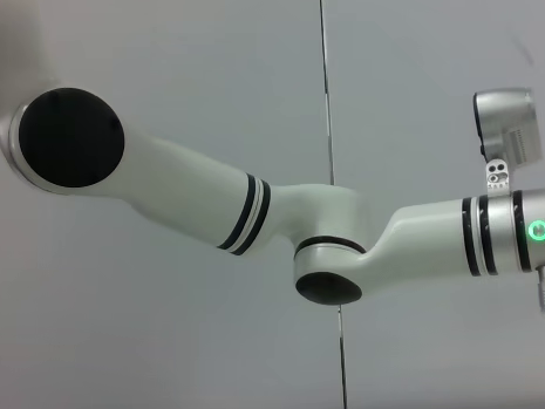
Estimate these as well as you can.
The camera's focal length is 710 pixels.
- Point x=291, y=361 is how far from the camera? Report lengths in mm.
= 864
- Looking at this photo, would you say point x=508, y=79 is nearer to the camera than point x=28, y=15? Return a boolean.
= false
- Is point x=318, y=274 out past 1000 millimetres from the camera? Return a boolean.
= false
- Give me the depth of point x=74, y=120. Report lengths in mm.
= 466
